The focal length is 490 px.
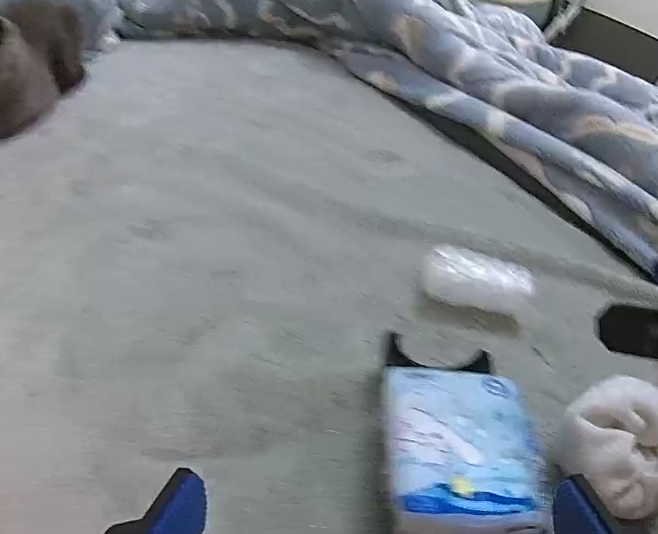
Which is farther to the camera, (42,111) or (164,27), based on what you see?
(164,27)

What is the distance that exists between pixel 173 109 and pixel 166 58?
26.9 cm

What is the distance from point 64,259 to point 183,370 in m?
0.129

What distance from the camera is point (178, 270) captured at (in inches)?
10.78

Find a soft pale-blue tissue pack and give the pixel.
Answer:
(464,454)

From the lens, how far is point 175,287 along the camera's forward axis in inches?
10.34

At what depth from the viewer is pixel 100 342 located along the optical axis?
0.226 meters

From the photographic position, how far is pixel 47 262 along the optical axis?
0.274 meters

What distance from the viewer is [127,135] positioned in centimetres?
43.0

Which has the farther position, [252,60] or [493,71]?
[252,60]

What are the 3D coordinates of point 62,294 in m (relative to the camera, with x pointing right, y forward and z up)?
(-0.155, 0.252, -0.010)

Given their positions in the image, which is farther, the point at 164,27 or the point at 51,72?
the point at 164,27

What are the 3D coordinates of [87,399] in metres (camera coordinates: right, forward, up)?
(-0.113, 0.200, -0.056)

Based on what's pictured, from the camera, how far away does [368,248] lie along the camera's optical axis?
0.311m

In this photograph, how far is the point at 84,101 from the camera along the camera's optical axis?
0.518m

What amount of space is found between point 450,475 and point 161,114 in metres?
0.464

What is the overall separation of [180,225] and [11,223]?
0.140 m

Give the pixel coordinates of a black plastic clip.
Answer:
(399,356)

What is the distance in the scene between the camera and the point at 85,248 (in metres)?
0.286
